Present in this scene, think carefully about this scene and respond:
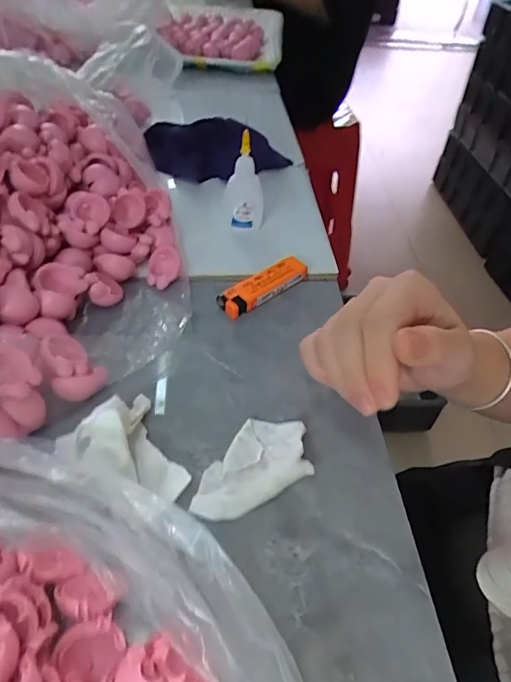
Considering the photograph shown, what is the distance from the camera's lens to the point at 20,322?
30.5cm

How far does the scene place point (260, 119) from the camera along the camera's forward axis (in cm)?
80.2

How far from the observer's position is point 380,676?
21.6 centimetres

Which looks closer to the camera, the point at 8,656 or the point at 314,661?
the point at 8,656

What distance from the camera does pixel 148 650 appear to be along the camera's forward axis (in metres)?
0.191

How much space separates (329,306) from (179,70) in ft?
1.699

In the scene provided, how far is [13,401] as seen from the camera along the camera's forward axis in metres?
0.265

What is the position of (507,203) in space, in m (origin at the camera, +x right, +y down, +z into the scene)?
(0.924, -0.504, 1.723)

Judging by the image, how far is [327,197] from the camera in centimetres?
138.7

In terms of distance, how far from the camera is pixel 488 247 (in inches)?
70.01

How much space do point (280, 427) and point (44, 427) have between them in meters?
0.144

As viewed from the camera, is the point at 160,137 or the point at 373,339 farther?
the point at 160,137

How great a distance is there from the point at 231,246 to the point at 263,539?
33.4cm

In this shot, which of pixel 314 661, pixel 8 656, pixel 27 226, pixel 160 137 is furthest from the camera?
pixel 160 137

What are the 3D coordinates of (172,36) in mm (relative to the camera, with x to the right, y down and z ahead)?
(-137, -501, 774)

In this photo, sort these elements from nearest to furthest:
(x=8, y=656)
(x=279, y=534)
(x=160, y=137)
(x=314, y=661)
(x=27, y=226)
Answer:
(x=8, y=656) → (x=314, y=661) → (x=279, y=534) → (x=27, y=226) → (x=160, y=137)

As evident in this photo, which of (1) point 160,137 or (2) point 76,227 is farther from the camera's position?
(1) point 160,137

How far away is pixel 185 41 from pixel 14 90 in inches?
19.03

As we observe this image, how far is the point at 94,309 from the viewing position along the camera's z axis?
0.358 m

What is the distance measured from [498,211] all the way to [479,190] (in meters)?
0.154

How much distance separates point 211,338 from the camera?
34.6cm

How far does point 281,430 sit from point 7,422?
6.30 inches

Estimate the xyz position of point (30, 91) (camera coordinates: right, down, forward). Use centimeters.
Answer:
(-23.7, -26.3, 49.5)
